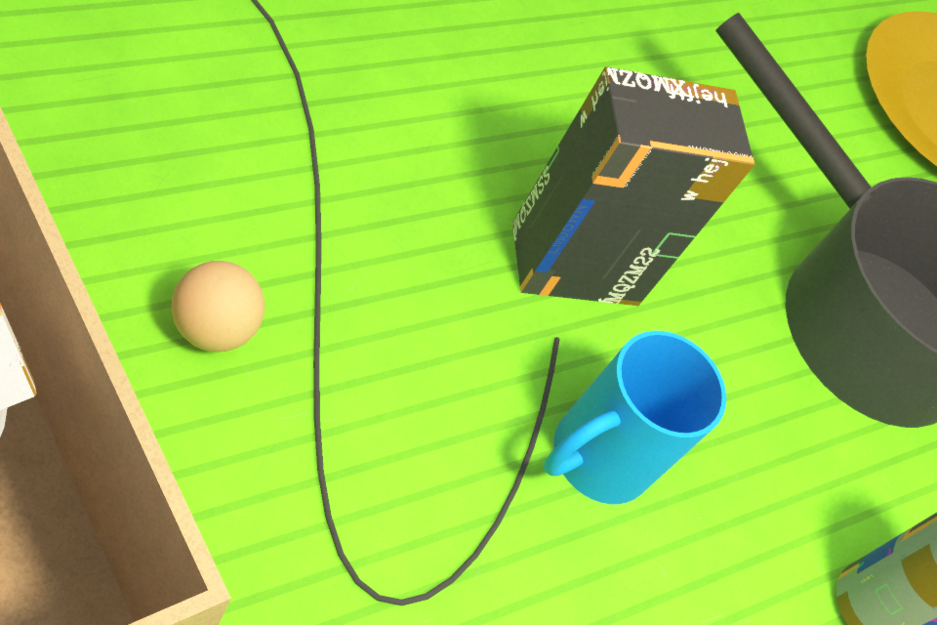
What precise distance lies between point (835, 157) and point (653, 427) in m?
0.31

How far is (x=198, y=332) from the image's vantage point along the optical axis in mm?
714

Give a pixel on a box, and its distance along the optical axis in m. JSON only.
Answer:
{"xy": [630, 187], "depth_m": 0.755}

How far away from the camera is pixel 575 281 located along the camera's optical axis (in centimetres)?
84.6

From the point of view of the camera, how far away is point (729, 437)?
0.85 meters

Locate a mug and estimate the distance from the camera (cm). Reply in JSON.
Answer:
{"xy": [623, 433], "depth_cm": 71.9}

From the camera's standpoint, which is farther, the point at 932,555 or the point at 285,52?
the point at 285,52

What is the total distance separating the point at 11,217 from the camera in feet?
2.00

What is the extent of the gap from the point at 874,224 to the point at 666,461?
0.34 meters

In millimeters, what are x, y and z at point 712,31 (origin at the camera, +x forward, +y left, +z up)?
(1083, -223, 257)

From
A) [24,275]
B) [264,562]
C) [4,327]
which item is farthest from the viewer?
[264,562]

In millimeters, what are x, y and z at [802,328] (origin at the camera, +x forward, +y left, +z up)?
(903, -255, -12)

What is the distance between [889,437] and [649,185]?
0.991 ft

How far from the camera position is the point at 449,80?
3.095ft

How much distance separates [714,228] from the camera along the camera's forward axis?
3.122 feet

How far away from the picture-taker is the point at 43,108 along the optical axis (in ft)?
2.64

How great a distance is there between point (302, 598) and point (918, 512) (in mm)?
462

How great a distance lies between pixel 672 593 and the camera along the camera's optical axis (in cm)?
76.5

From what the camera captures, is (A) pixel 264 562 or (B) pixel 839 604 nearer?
(A) pixel 264 562
